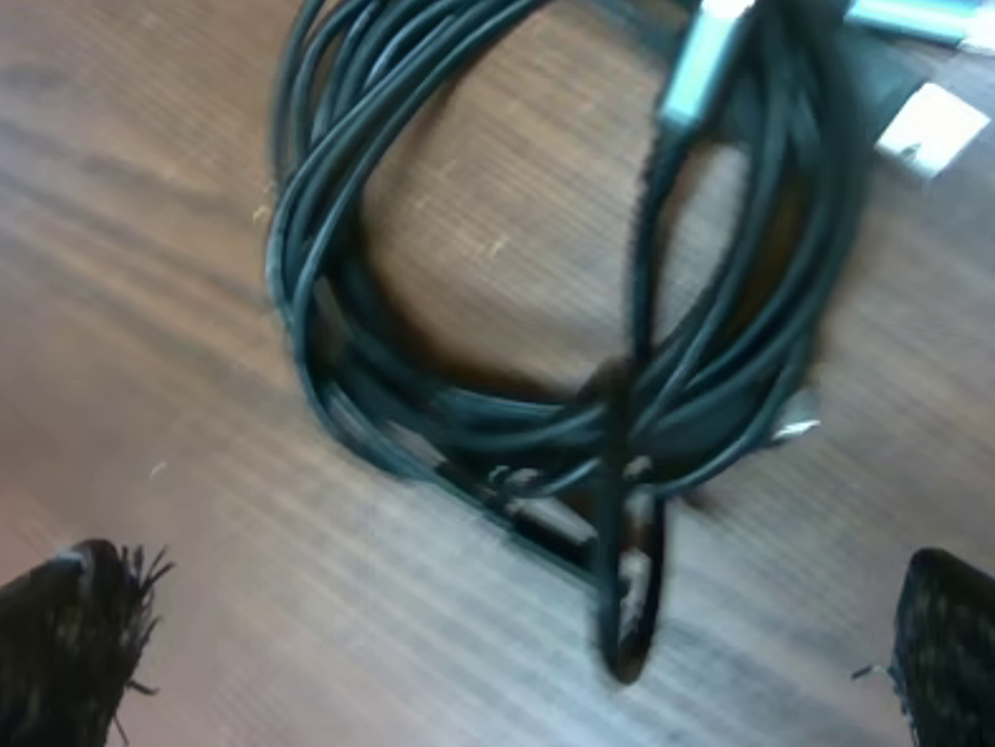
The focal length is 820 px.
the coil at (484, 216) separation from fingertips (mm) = 109
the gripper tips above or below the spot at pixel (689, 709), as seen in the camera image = above
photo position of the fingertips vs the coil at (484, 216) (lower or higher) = lower
